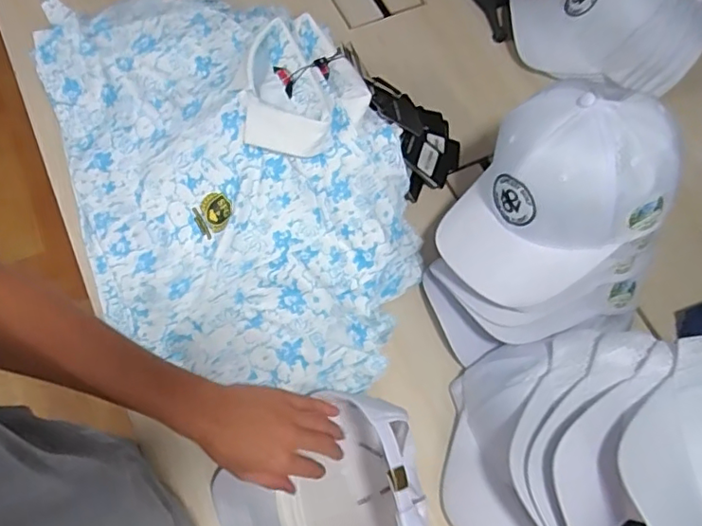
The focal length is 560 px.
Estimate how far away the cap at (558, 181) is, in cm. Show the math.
Endpoints: (444, 261), (668, 112)
Physical span ~ 29.5 cm
Span in the image = sqrt((668 - 444)**2 + (261 - 112)**2) = 269 px
Depth = focal length * physical span / span in the image = 560 * 29.5 / 269 = 61.4 cm
